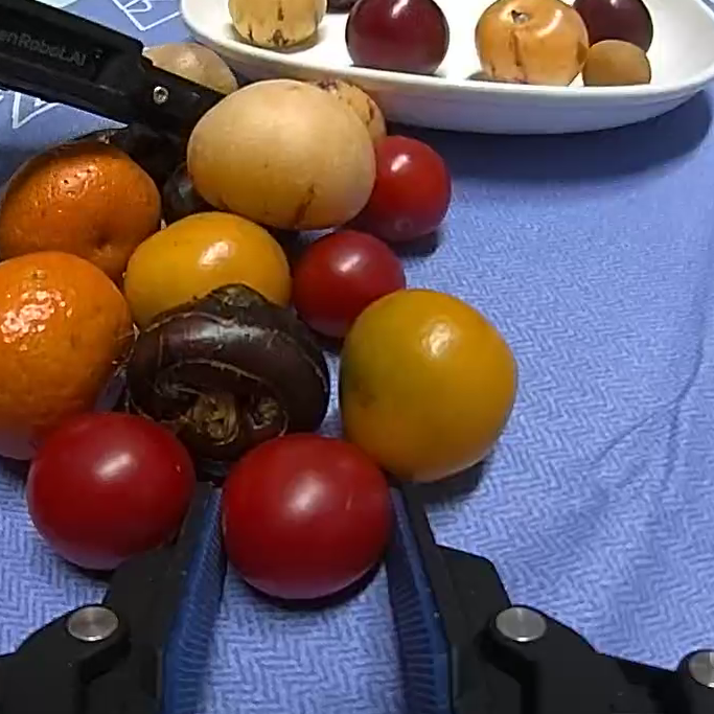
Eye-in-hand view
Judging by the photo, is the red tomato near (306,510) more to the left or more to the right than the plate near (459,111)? Left
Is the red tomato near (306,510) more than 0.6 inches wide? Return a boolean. True
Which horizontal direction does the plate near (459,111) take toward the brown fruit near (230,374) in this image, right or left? Left
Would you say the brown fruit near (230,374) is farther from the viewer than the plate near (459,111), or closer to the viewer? Closer
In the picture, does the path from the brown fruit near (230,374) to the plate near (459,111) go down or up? Up
